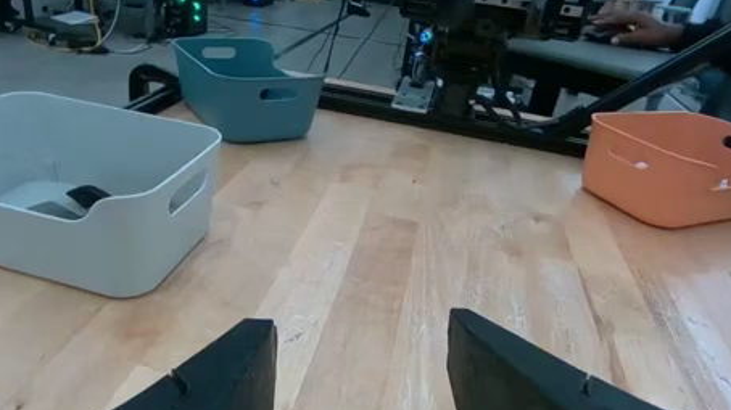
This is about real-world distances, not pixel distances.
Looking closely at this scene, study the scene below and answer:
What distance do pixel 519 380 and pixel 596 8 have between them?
595 mm

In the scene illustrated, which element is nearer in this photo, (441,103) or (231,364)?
(231,364)

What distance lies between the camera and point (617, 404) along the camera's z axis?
68mm

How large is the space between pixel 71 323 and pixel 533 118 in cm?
69.1

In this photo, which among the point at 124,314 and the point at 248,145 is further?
the point at 248,145

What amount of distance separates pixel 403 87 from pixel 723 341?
545 millimetres

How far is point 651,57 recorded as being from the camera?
114.3 cm

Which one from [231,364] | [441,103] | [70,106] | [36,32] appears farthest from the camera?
[36,32]

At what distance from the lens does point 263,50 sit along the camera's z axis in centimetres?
72.5

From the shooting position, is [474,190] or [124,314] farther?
[474,190]

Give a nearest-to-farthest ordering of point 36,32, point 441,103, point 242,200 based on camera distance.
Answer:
point 242,200 → point 441,103 → point 36,32

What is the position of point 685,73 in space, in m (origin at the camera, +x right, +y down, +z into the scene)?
(0.378, -0.156, 0.669)

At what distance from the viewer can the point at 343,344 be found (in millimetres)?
327

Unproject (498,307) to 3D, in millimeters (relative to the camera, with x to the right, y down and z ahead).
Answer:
(96, 76, 389)

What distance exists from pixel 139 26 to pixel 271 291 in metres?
4.676

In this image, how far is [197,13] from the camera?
14.590 ft

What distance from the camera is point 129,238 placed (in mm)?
305

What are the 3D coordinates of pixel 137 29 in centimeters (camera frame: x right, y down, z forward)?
(-195.2, -150.3, 436.1)

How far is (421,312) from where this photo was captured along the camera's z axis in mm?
370

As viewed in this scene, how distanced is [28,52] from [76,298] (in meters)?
4.138

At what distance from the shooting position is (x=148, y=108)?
2.083ft

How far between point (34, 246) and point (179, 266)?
0.097 meters

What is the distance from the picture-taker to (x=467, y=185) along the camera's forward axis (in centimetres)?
58.3
